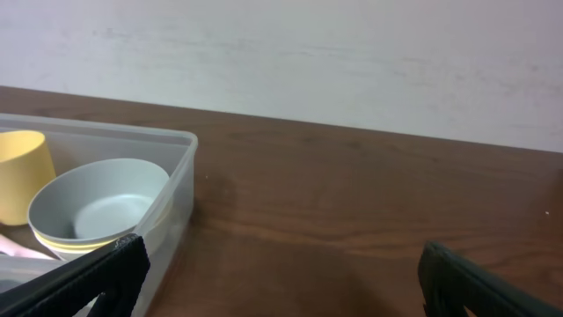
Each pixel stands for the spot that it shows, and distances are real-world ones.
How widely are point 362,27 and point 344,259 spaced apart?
0.393 m

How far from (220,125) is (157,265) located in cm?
34.1

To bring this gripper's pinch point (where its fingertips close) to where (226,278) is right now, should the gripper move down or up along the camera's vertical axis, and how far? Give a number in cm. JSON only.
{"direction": "down", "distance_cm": 8.3}

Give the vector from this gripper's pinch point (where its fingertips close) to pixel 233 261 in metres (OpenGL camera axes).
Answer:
(-0.047, -0.073, -0.202)

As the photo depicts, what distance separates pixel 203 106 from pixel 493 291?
599 millimetres

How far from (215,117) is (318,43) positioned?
0.249 metres

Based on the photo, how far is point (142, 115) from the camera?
572mm

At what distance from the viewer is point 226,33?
1.725 ft

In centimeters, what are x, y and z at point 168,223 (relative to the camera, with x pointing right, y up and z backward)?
(-10.8, -6.4, -27.8)

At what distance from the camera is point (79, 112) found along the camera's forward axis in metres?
0.567

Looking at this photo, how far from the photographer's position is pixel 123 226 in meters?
0.296

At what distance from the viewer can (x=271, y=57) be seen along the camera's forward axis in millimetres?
539

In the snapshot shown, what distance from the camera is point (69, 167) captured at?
333 millimetres

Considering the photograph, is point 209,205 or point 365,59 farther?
point 365,59

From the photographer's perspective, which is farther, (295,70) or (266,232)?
(295,70)

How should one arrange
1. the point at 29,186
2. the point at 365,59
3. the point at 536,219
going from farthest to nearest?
the point at 365,59 > the point at 536,219 > the point at 29,186

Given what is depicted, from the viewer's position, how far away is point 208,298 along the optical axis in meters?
0.260

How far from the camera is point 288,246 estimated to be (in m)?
0.320

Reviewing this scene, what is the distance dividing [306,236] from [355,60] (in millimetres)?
350

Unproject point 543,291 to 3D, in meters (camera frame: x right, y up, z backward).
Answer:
(0.274, -0.138, -0.294)

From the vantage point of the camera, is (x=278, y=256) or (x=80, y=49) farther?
(x=80, y=49)

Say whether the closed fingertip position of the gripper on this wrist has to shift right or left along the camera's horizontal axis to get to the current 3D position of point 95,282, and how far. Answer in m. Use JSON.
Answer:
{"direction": "left", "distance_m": 0.046}

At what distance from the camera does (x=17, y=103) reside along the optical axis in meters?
0.582

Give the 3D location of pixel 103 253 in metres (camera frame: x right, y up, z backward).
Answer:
(-0.050, -0.027, -0.080)

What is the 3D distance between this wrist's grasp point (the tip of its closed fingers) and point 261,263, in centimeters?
21.6

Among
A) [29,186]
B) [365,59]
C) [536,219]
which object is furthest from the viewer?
[365,59]

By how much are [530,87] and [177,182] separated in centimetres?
63.5
